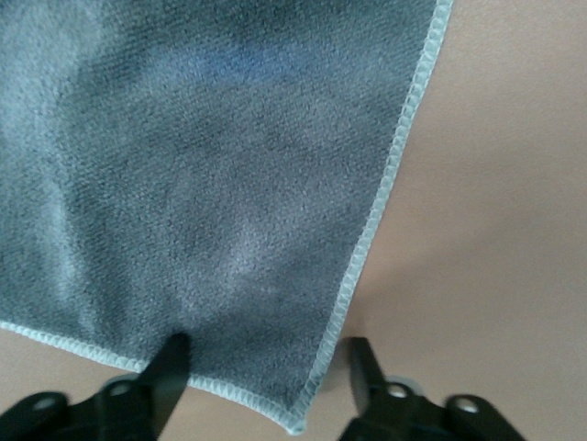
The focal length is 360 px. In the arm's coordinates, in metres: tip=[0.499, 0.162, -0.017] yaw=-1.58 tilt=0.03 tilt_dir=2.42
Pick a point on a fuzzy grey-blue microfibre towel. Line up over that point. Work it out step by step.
Fuzzy grey-blue microfibre towel: pixel (200, 152)
Where the gripper would land: (272, 351)
Offset right in the picture ≈ -0.024 m
Offset up in the picture ≈ 0.090 m
Picture right, in the arm's axes = (cos(yaw), sin(yaw)) = (cos(-1.58), sin(-1.58)) = (-0.009, -1.000)
Picture up, in the arm's axes = (-sin(yaw), cos(yaw)) = (1.000, -0.009)
Move = offset right × picture right + offset up × picture up = -0.024 × (-0.009, -1.000) + 0.090 × (1.000, -0.009) = (0.090, 0.023) m
Target = tip + move = (0.499, 0.162) + (0.090, 0.023) = (0.589, 0.185) m
Distance to move = √(0.090² + 0.023²) = 0.093 m
Lined up before the move (within 0.02 m)? 0.093 ≥ 0.02, so no
